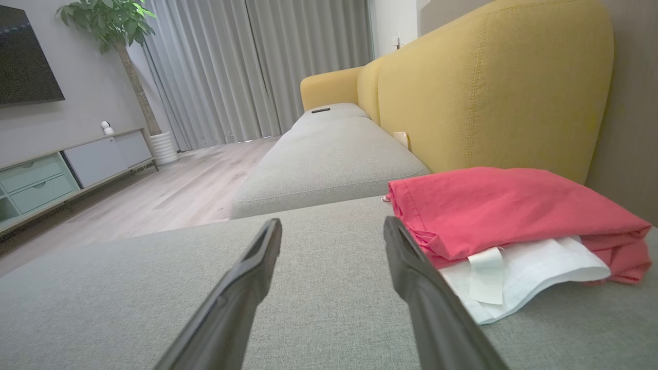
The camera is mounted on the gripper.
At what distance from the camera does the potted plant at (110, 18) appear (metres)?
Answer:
about 2.413 metres
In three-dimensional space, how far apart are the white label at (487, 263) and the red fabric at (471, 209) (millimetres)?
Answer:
about 64 millimetres
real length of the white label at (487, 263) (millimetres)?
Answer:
about 43 millimetres
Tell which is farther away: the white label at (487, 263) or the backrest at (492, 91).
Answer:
the backrest
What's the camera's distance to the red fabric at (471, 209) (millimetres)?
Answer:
about 259 millimetres
